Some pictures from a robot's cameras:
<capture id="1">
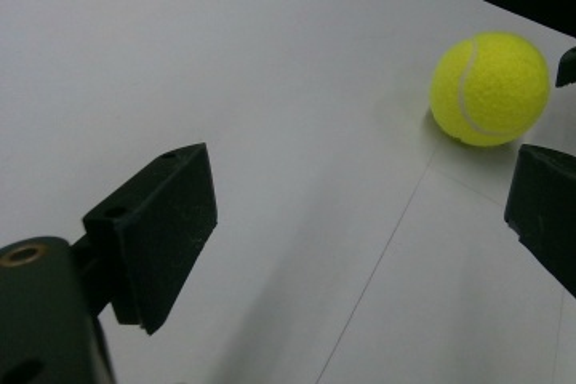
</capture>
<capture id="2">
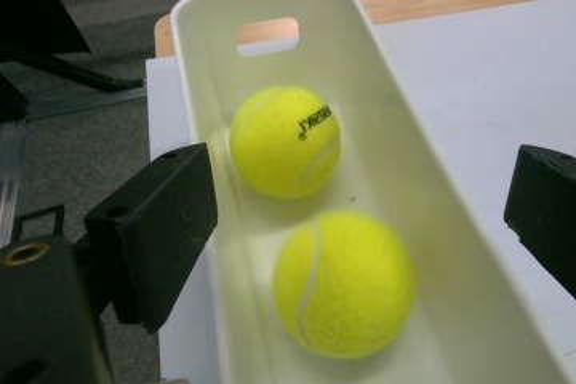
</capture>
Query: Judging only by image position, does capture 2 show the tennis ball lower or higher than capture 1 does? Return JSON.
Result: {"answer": "lower"}
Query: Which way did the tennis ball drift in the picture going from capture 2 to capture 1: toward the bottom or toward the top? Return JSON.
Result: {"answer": "toward the top"}
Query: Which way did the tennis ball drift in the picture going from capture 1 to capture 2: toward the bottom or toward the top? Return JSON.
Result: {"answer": "toward the bottom"}
